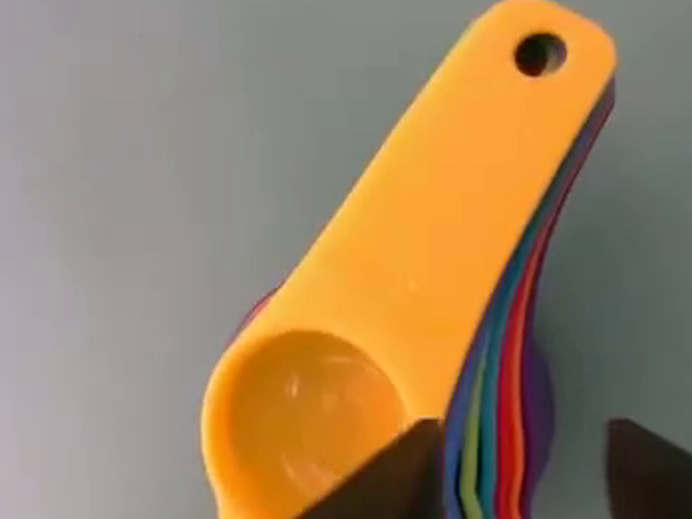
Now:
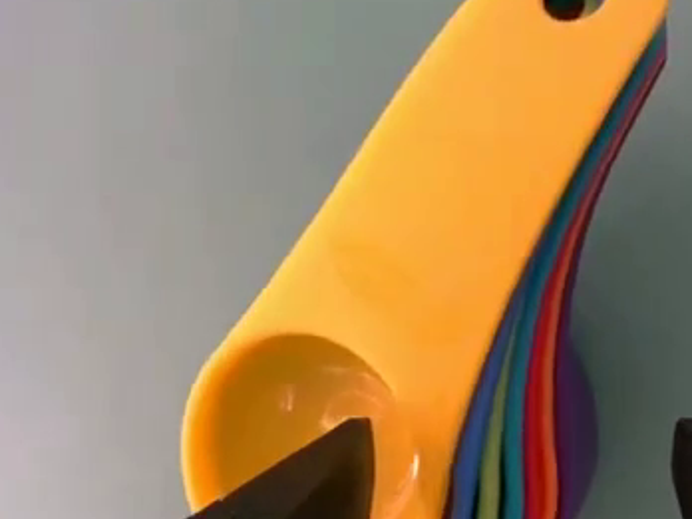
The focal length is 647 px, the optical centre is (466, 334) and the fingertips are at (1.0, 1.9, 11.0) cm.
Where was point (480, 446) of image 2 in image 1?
[462, 425]
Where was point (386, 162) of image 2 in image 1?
[388, 189]
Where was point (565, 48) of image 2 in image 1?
[532, 102]
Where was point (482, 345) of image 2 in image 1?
[465, 343]
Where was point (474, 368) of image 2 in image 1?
[457, 363]
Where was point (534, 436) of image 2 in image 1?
[505, 415]
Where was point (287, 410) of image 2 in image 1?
[292, 395]
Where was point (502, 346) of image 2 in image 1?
[480, 344]
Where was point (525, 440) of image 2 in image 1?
[499, 419]
